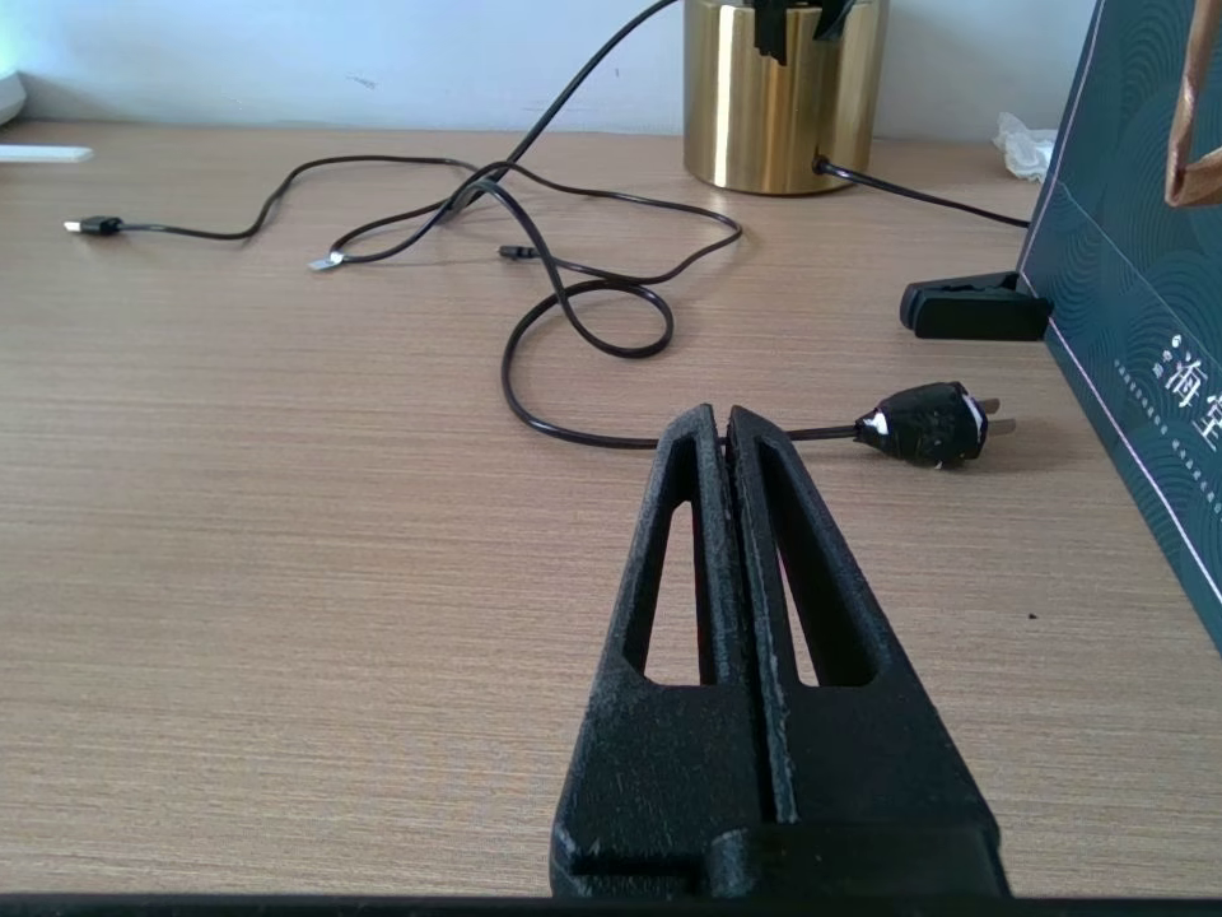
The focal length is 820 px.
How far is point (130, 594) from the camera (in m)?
0.252
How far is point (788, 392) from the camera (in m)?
0.337
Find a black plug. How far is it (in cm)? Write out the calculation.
Location: (929, 428)
Edge pixels: (934, 383), (934, 466)
Apparent size = 466 - 383 = 83 px
Physical size ≈ 3.1 cm
Distance from the camera = focal length · physical size / apparent size = 820 · 3.1 / 83 = 30.6 cm
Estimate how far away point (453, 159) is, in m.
0.534
